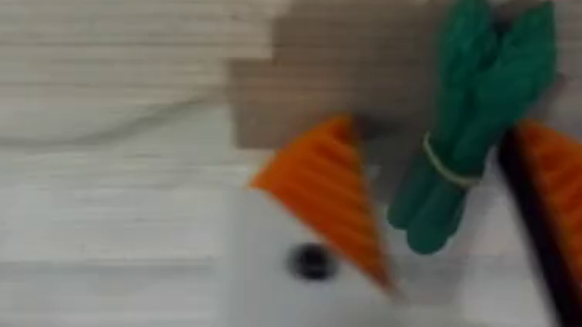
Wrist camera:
Q1. the depth at the vegetable near (470, 108)? (Unit: cm)
A1. around 18.2 cm

Q2. Need to know if pixel (570, 36) is further from the camera than pixel (190, 202).
A2. no

Q3. Is it the case that pixel (27, 278) lies farther from the camera than pixel (193, 147)?
A3. yes

Q4. Please tell me the depth of pixel (182, 71) as seen from the camera. (Unit: cm)
A4. around 18.2 cm

Q5. Between the vegetable near (470, 108) and pixel (317, 28), how far is it? (Unit: cm)
A5. around 5.7 cm

Q6. So how far away from us is pixel (317, 28) in this picture? (Unit: cm)
A6. around 17.0 cm

